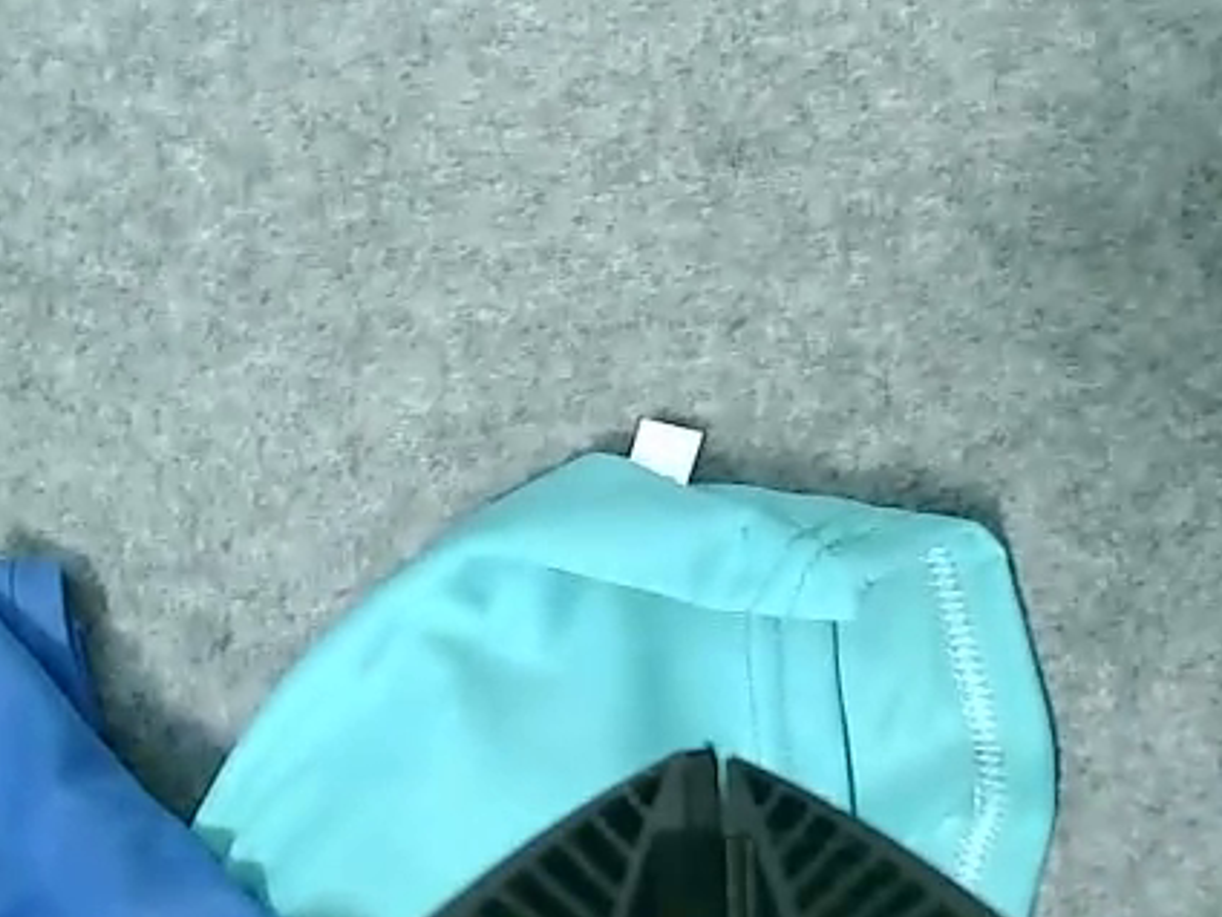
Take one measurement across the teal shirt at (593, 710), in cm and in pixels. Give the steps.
Physical size: about 15.4 cm
Edge pixels: (238, 745), (1036, 668)
Apparent size = sqrt((1036 - 238)^2 + (745 - 668)^2) = 802 px
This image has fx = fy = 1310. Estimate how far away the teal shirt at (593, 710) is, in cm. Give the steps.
Distance from the camera = focal length * physical size / apparent size = 1310 * 15.4 / 802 = 25.2 cm
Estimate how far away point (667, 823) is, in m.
0.120
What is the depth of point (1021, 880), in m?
0.243
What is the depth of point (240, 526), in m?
0.267
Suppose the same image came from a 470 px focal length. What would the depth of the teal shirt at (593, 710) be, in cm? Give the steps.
Distance from the camera = focal length * physical size / apparent size = 470 * 15.4 / 802 = 9.0 cm
